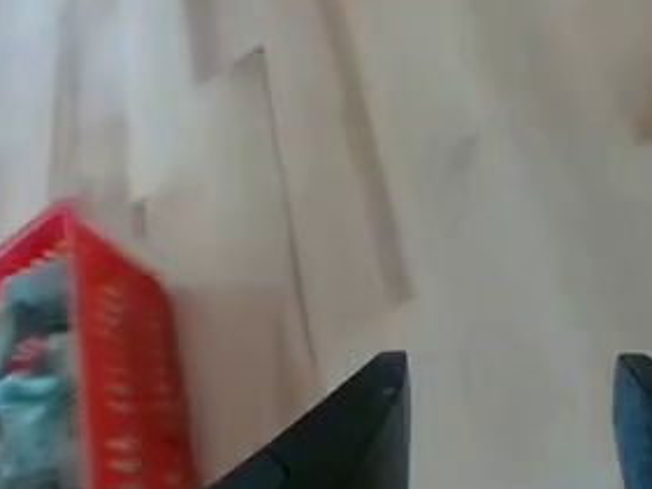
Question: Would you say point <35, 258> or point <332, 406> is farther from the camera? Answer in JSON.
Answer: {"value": "point <35, 258>"}

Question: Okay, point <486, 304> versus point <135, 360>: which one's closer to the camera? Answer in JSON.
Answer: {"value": "point <486, 304>"}

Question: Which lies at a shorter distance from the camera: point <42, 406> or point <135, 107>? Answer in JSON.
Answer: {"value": "point <42, 406>"}

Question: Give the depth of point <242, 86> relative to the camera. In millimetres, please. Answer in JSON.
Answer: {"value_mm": 351}

